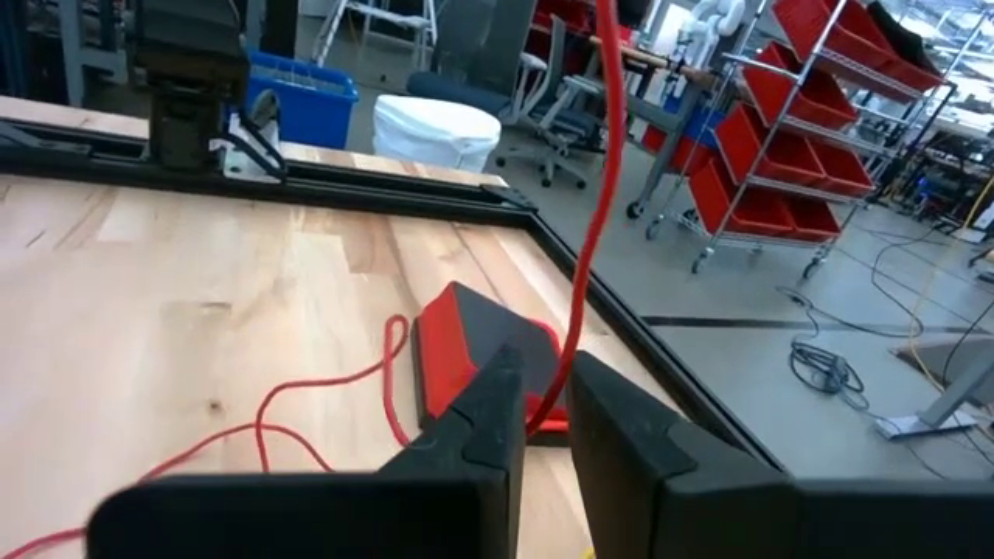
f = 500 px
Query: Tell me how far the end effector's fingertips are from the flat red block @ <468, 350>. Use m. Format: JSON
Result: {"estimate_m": 0.189}
